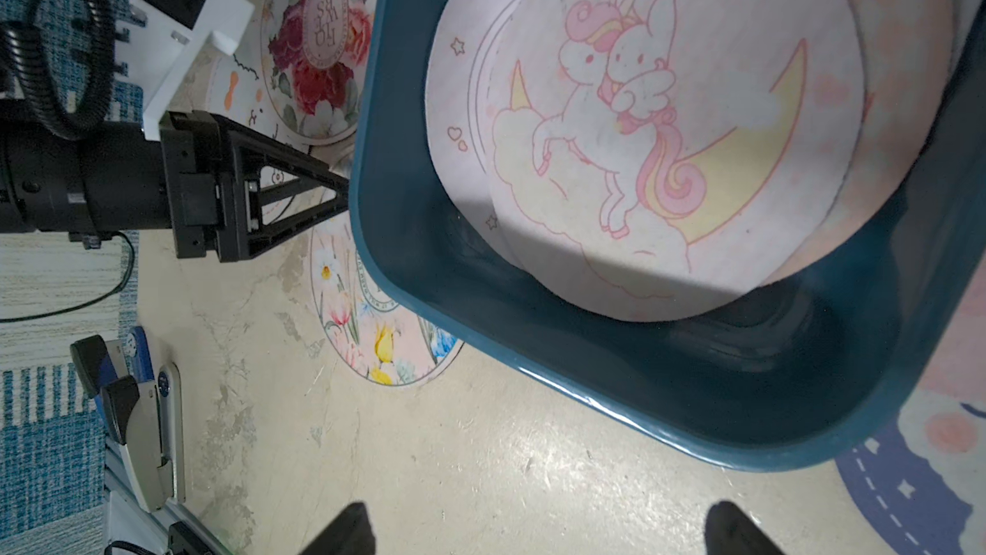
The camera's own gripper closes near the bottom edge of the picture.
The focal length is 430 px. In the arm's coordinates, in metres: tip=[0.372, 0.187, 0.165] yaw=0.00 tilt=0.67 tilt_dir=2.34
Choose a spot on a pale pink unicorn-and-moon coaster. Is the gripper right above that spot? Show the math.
Pale pink unicorn-and-moon coaster: at (650, 108)
Going straight down, the gripper lands at: (634, 439)
Error right in the picture ≈ -0.008 m, ignoring height (the point only appears right of the landing spot because of the viewpoint)
Error up in the picture ≈ 0.130 m
Picture right, in the arm's axes = (cos(yaw), sin(yaw)) = (cos(0.00), sin(0.00)) = (1.000, 0.000)
Picture up, in the arm's axes = (-sin(yaw), cos(yaw)) = (0.000, 1.000)
Move = error right * picture right + error up * picture up = -0.008 * (1.000, 0.000) + 0.130 * (0.000, 1.000) = (-0.008, 0.130) m
New position = tip + move = (0.372, 0.187) + (-0.008, 0.130) = (0.364, 0.317) m
Length of the move = sqrt((-0.008)^2 + 0.130^2) = 0.130 m
Lined up (within 0.02 m)? 0.130 >= 0.02, so no
